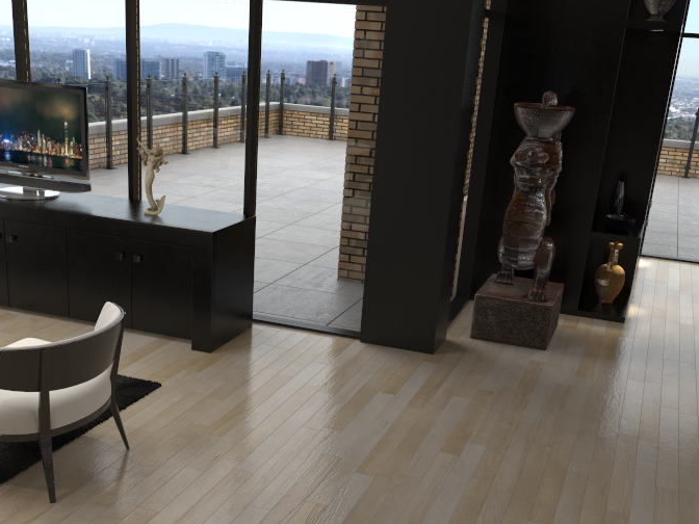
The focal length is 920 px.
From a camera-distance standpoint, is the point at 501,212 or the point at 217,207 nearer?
the point at 217,207

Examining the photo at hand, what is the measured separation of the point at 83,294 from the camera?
5.84 m

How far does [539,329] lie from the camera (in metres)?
6.04

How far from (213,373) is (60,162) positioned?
1.81 metres

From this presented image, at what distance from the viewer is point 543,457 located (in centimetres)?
440

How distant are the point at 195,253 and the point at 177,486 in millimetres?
1880

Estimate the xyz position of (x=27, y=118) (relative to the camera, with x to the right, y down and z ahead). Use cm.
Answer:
(-204, -90, 596)

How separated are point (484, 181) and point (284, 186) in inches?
66.5

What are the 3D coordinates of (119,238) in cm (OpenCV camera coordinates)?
(-141, -14, 567)

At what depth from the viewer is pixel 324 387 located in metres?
5.11

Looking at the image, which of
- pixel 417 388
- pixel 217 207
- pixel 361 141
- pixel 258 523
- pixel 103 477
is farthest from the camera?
pixel 217 207

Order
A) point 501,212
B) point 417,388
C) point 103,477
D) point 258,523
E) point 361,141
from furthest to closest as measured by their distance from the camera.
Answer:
point 501,212 > point 361,141 > point 417,388 > point 103,477 > point 258,523

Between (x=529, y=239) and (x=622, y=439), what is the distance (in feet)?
5.72

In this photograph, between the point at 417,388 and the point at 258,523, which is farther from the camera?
the point at 417,388

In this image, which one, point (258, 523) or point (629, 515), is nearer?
point (258, 523)

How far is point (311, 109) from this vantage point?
586 centimetres

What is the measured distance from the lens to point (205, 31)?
19.6 feet

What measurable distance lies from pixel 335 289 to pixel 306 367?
79 cm

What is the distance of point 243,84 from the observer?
597 centimetres

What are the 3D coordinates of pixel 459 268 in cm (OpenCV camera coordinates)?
(81, 5, 684)

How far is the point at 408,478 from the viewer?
4.07m

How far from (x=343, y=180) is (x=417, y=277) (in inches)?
30.1

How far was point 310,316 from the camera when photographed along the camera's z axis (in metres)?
6.14
